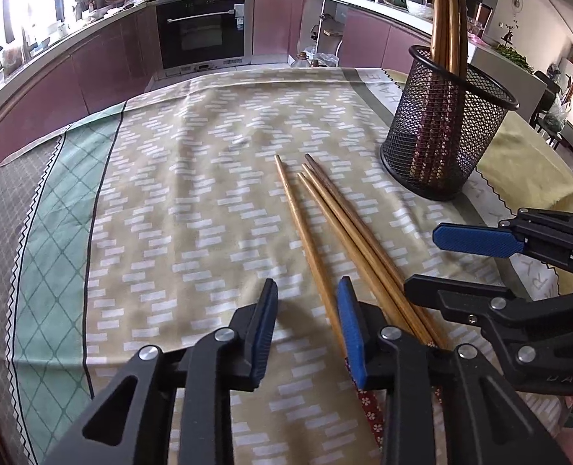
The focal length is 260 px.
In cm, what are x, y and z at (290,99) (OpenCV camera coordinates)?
(0.2, -14.0, 24.6)

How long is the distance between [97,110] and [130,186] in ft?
3.755

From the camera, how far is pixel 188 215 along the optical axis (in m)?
0.157

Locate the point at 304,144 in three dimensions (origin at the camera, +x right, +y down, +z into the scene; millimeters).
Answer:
(14, -72, 203)

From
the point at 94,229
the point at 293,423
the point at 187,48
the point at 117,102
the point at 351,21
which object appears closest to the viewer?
the point at 293,423

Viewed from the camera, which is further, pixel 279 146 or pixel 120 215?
pixel 279 146

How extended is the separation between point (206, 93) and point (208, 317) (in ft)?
0.740

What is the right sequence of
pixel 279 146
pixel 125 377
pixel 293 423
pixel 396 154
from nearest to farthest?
pixel 125 377
pixel 293 423
pixel 396 154
pixel 279 146

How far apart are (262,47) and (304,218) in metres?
2.417

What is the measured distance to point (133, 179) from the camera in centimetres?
17.3

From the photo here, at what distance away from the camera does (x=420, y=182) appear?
17.3cm

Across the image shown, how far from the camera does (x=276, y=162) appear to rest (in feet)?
0.613

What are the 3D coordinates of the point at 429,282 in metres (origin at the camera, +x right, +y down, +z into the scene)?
(0.065, 0.023, 0.103)

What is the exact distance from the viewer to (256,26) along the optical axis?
5.582 ft

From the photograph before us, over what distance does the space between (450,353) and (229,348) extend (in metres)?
0.072

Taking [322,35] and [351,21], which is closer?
[351,21]

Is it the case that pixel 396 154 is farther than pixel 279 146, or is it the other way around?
pixel 279 146

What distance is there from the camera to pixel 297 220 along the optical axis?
0.517 feet

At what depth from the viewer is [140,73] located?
147.4cm

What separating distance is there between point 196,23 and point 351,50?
1.450m

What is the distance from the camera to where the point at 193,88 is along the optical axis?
0.243 m

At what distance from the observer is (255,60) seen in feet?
6.520

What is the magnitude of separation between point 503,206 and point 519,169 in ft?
0.373
